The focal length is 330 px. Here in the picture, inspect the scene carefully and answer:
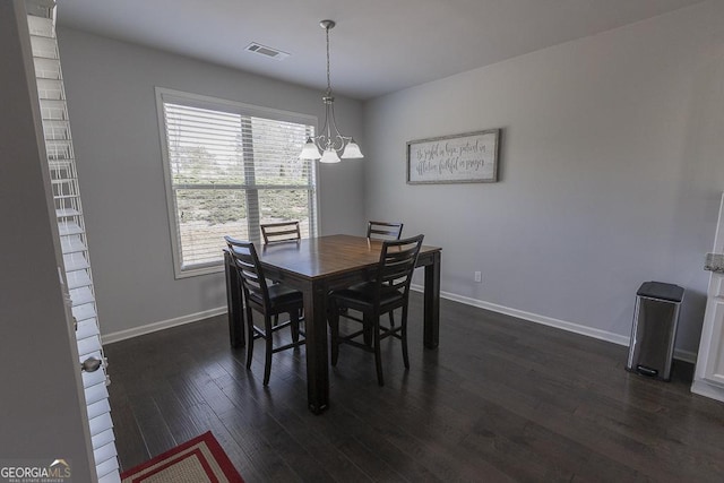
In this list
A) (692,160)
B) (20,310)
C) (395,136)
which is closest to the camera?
(20,310)

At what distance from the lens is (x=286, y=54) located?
3059 mm

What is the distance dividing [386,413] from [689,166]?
2754mm

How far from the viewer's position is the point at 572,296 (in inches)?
120

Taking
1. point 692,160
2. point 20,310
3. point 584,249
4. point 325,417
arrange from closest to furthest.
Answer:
point 20,310 → point 325,417 → point 692,160 → point 584,249

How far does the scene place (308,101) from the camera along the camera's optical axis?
13.3ft

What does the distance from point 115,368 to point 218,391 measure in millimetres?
935

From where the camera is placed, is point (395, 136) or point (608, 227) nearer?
point (608, 227)

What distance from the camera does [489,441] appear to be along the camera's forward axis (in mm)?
1747

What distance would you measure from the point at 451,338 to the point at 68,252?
9.04 ft

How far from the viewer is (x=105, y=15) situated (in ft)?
7.72

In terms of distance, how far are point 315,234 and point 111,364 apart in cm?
245

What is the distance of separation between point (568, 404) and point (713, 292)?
3.68 feet

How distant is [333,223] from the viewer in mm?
4531

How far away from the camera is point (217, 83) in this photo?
3.31 meters

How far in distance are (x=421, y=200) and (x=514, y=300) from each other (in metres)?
1.56

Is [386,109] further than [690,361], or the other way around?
[386,109]

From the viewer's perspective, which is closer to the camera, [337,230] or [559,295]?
[559,295]

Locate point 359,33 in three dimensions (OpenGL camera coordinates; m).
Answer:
(-0.02, 1.67, -2.66)

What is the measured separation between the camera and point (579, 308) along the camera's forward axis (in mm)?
3010

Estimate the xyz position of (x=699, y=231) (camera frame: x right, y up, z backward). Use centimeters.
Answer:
(244, 7, -240)

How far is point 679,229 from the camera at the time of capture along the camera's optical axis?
2.48 metres

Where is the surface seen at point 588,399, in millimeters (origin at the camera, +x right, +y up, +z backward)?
(1420, -992, -2080)
